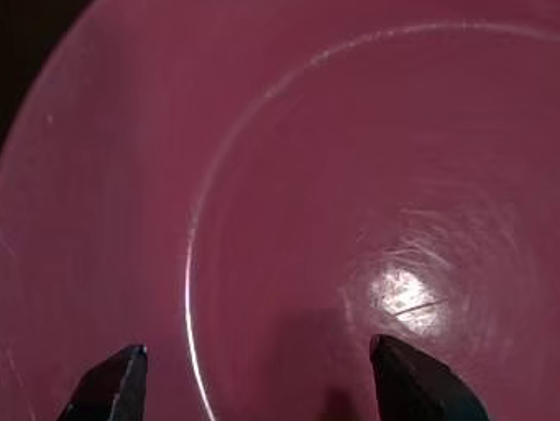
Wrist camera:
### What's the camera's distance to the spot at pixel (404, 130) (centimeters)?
14.5

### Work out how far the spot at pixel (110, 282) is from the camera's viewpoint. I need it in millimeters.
114

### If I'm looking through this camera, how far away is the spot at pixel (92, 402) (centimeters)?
8.0

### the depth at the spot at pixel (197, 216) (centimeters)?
12.7

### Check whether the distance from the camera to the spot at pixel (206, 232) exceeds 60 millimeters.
yes

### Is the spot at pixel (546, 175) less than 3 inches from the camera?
no

